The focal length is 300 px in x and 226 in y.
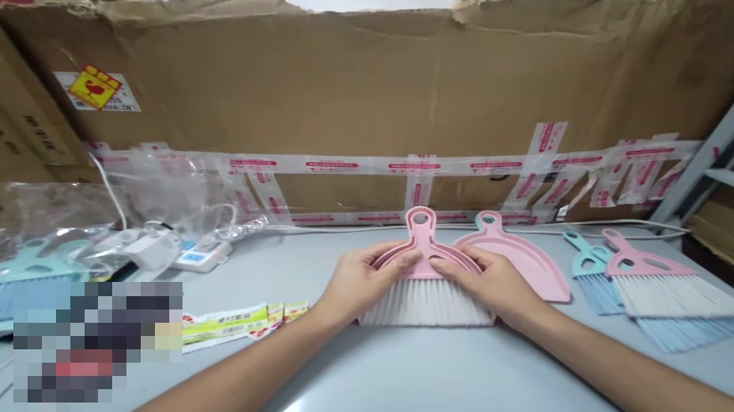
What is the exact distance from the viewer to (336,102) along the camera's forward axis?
0.41 metres

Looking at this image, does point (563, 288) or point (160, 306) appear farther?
point (160, 306)

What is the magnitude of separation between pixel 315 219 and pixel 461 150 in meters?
0.34

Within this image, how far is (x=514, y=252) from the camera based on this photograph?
1.595 feet

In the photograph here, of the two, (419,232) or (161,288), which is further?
(161,288)

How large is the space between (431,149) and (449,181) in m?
0.09

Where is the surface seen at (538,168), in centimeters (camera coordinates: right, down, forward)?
(28.2, -8.2, 47.4)

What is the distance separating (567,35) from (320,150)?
1.254ft

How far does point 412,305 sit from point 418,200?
0.24 m

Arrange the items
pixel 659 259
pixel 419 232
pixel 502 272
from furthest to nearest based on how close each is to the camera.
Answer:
1. pixel 659 259
2. pixel 419 232
3. pixel 502 272

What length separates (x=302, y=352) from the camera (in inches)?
13.43

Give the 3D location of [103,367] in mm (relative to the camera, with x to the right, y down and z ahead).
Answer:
(-326, 264, 426)

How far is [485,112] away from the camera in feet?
1.35

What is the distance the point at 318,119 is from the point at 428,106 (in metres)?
0.16

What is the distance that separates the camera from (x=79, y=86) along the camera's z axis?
44.4 cm

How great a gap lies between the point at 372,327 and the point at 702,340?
15.72 inches

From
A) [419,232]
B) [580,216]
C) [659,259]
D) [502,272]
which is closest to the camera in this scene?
[502,272]

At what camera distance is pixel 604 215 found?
22.92 inches

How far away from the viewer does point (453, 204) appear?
0.56 metres

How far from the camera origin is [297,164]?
492 mm

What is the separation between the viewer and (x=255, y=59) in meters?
0.37

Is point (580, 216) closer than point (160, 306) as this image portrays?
No

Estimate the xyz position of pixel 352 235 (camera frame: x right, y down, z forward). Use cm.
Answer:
(-2.8, 7.8, 64.1)
